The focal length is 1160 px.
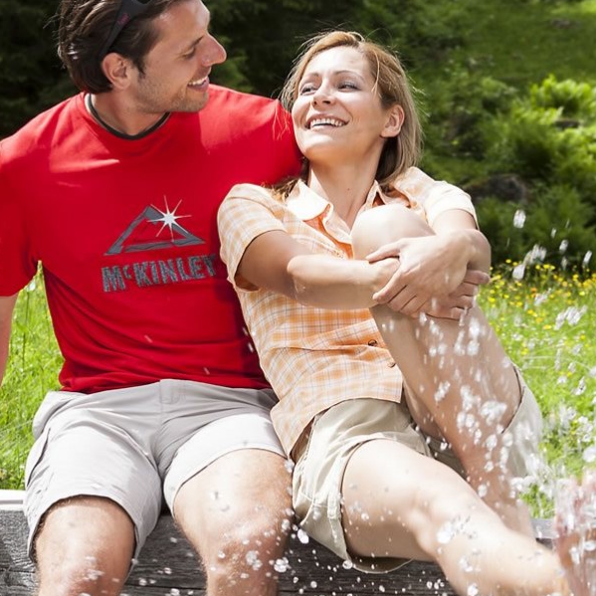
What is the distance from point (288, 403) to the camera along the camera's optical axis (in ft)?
10.00

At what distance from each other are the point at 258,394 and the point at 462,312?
2.45 ft

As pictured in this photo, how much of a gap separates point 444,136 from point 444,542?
1129 centimetres

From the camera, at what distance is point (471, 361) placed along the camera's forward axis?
2732 millimetres

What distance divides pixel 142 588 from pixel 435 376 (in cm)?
106

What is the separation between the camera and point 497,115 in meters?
13.4

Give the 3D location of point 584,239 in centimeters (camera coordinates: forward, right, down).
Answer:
(1069, 266, -55)

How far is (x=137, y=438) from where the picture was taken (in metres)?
3.15

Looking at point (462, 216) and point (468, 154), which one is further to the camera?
point (468, 154)

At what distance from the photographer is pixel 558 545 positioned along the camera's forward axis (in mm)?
2222

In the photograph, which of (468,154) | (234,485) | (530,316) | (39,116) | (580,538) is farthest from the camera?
(468,154)

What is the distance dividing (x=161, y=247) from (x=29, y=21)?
313 inches

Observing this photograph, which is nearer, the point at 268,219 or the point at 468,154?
the point at 268,219

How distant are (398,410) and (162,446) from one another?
0.68 metres

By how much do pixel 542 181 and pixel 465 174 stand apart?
82cm

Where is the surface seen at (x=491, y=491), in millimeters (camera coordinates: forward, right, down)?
(2716, 456, 456)

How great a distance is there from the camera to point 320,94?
3.30 m

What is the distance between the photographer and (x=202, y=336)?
131 inches

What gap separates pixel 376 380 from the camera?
296cm

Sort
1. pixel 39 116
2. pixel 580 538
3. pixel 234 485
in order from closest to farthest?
pixel 580 538 → pixel 234 485 → pixel 39 116

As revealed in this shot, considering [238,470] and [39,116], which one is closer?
[238,470]

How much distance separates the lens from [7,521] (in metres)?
3.21

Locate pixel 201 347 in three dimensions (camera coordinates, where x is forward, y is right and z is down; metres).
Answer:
(3.30, -0.27, 0.14)
